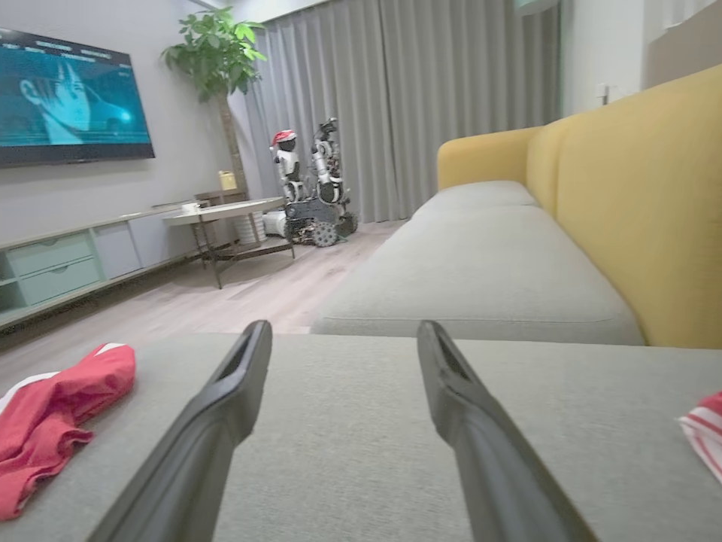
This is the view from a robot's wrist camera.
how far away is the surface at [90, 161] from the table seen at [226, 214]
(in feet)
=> 3.4
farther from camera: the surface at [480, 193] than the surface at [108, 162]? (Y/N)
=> N
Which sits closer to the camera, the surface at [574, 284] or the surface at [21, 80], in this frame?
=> surface at [574, 284]
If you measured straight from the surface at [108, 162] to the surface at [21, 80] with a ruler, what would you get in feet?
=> 2.1
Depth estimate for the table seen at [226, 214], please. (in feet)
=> 7.3
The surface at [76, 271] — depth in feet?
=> 6.4
